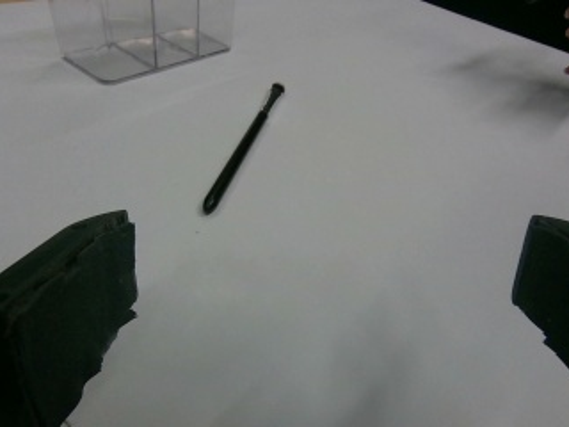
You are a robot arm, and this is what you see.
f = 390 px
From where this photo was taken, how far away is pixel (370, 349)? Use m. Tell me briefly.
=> 0.153 m from the camera.
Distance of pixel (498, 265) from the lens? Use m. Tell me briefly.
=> Approximately 0.201 m.
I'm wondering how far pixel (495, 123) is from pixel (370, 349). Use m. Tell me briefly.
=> roughly 0.263 m
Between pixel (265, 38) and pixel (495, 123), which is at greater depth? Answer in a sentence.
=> It's pixel (265, 38).
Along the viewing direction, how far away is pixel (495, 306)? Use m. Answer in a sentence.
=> The depth is 0.180 m.
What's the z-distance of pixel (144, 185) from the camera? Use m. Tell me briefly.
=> 0.200 m, roughly.
